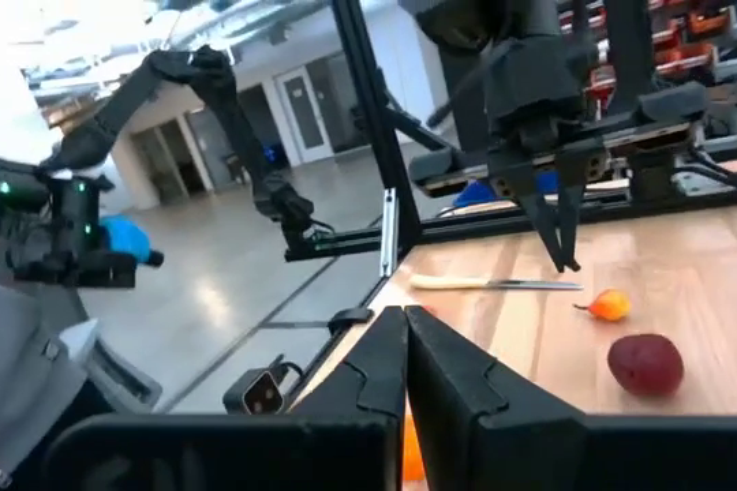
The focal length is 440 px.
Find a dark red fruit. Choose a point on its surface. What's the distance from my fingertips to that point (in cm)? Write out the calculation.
Where the fingertips would meet: pixel (400, 323), depth ≈ 10.9 cm
Dark red fruit: pixel (646, 363), depth ≈ 30.6 cm
Ahead = object depth - fingertip depth = 30.6 - 10.9 = 19.7 cm
Right of the fingertips ≈ 19.2 cm
Down from the fingertips ≈ 6.2 cm
Straight-line distance = √(ahead² + right² + down²) = √(19.7² + 19.2² + 6.2²) = 28.2 cm
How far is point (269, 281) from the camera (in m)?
3.370
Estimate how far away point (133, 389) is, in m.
1.279
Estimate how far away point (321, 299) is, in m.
2.773
